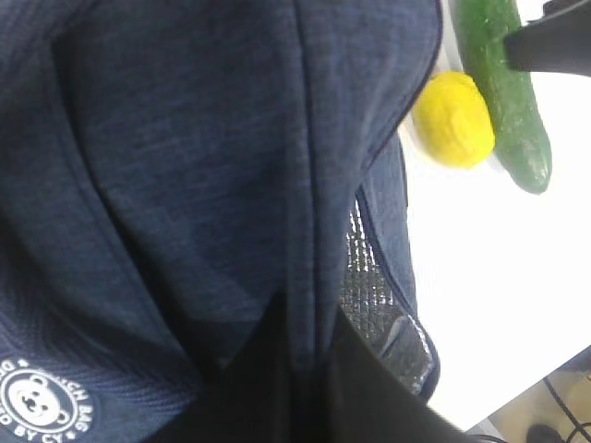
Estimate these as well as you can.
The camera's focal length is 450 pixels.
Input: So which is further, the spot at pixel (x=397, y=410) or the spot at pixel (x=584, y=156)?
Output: The spot at pixel (x=584, y=156)
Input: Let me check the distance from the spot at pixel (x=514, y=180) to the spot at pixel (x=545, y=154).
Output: 0.030 m
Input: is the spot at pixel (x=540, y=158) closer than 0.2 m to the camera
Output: No
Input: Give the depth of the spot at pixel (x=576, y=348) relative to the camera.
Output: 0.412 m
